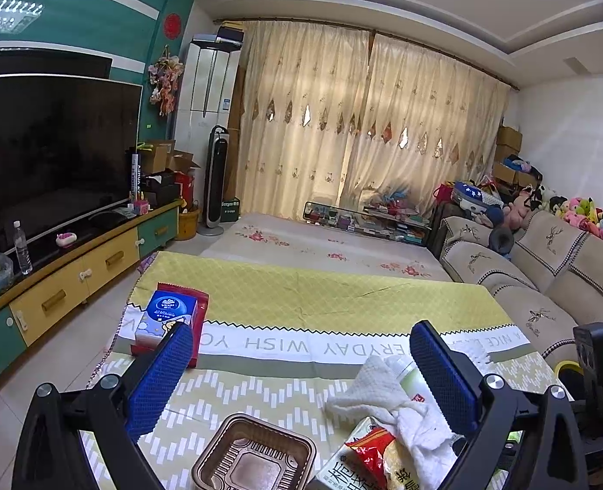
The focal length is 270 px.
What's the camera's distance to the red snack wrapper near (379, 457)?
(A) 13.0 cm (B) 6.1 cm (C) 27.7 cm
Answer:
A
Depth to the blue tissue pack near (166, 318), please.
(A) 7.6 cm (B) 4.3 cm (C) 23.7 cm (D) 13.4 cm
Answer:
C
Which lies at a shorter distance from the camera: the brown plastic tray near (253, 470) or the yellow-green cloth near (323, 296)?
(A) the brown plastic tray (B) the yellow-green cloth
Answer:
A
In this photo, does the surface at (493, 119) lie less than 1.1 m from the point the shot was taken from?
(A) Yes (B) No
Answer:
B
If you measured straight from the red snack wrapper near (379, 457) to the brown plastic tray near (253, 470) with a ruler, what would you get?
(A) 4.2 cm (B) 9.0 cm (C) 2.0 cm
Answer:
B
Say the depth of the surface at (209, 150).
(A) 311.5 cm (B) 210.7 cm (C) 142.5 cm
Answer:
B
